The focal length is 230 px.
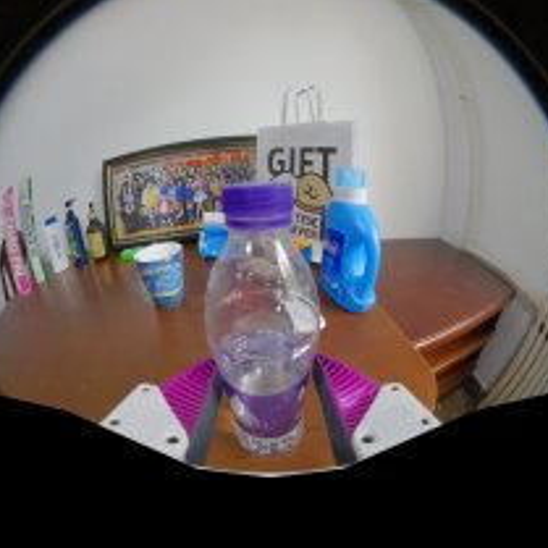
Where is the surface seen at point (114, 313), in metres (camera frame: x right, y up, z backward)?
(-0.322, -0.081, -0.374)

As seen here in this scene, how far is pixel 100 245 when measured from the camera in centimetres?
60.2

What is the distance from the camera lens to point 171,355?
297 millimetres

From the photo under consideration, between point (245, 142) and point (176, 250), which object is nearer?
point (176, 250)

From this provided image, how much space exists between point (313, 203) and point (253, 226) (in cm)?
45.6

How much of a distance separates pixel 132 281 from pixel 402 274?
777mm

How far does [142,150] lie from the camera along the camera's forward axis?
0.586 meters

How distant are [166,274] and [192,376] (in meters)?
0.288

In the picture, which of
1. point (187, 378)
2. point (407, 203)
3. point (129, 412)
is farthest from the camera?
point (407, 203)

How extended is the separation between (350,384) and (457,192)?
48.72 inches

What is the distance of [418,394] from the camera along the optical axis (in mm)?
220

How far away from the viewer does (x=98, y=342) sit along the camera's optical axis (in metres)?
0.296

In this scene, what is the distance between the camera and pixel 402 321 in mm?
452

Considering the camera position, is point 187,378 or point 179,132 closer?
point 187,378

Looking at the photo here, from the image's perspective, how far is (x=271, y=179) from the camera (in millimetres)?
579

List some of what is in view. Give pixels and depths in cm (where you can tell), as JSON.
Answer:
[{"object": "wooden table", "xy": [82, 357]}, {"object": "small tub", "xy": [161, 274], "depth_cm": 35.4}, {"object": "clear water bottle", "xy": [260, 318]}, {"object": "blue jug", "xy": [350, 247], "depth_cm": 36.7}, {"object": "brown wooden bench", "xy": [56, 365]}, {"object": "white gift bag", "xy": [302, 156], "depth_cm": 48.3}]

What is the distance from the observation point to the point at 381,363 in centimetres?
28.0

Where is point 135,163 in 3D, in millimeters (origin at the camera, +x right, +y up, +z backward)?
(-480, 378, -614)
